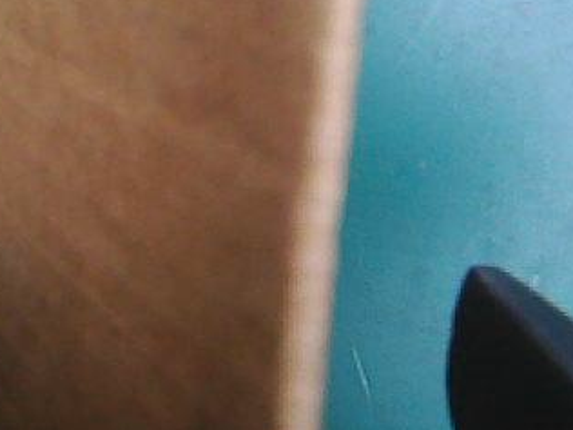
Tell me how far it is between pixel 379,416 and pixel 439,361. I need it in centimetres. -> I get 1.6 centimetres.
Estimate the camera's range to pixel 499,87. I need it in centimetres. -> It's 15.9 centimetres away.
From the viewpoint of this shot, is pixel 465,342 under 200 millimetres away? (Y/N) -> Y
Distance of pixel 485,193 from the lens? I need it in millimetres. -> The camera is 165 millimetres from pixel 485,193.
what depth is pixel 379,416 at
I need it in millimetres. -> The camera is 180 millimetres from pixel 379,416.
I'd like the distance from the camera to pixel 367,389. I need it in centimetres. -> 17.8 centimetres, roughly.
